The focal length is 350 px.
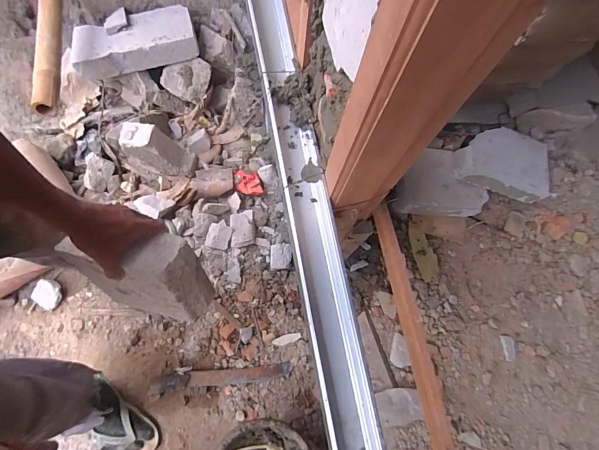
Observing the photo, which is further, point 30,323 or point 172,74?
point 172,74

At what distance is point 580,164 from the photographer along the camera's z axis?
1.125 meters

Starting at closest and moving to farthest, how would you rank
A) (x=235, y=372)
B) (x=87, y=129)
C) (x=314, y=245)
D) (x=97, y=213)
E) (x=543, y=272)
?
(x=97, y=213), (x=314, y=245), (x=235, y=372), (x=543, y=272), (x=87, y=129)

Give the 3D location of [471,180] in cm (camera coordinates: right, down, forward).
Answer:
(51.3, -13.2, 103.2)

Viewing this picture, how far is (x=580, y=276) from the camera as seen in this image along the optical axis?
3.437 ft

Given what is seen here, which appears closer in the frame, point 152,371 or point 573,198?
point 152,371

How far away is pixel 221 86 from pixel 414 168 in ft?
2.375

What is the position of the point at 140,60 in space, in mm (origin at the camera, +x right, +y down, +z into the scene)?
(-497, -515, 1078)

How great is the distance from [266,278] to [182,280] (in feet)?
1.605

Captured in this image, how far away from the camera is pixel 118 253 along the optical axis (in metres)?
0.509

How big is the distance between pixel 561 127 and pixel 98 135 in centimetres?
152.4

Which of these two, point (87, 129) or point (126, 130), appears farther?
point (87, 129)

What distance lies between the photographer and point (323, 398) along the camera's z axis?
48.1cm

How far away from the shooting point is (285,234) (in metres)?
1.068

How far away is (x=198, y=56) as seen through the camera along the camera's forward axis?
3.652 feet

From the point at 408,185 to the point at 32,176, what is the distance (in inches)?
36.36

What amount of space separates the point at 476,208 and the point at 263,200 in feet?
2.108

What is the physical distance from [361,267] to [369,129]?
71.7 centimetres

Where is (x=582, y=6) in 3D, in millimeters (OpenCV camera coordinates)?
(532, -411, 653)

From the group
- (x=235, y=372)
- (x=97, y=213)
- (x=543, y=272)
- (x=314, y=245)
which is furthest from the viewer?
(x=543, y=272)

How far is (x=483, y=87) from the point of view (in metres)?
1.013

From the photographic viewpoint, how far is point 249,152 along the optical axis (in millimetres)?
1147

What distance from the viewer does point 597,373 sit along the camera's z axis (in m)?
0.972
